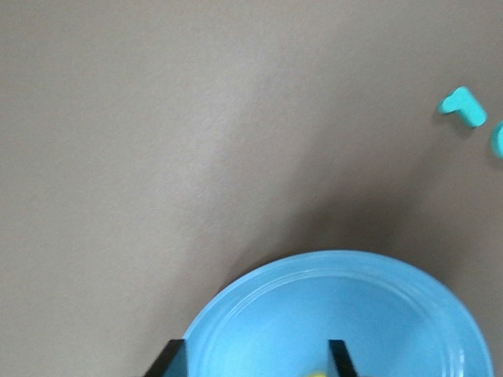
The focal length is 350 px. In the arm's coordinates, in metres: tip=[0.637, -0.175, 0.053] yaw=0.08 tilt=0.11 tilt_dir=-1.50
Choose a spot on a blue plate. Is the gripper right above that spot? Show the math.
Blue plate: at (259, 338)
Spot straight below the gripper: (261, 307)
Gap right in the image ≈ -0.003 m
Gap up in the image ≈ -0.022 m
Image right, in the arm's axes = (cos(yaw), sin(yaw)) = (cos(0.08), sin(0.08)) = (0.997, 0.080)
Image up, in the arm's axes = (-sin(yaw), cos(yaw)) = (-0.080, 0.997)
Move = gap right × image right + gap up × image up = -0.003 × (0.997, 0.080) + (-0.022) × (-0.080, 0.997) = (-0.001, -0.022) m
Target = tip + move = (0.637, -0.175) + (-0.001, -0.022) = (0.636, -0.197) m
Length of the move = √((-0.001)² + (-0.022)²) = 0.022 m
Lined up (within 0.02 m)? 0.022 ≥ 0.02, so no
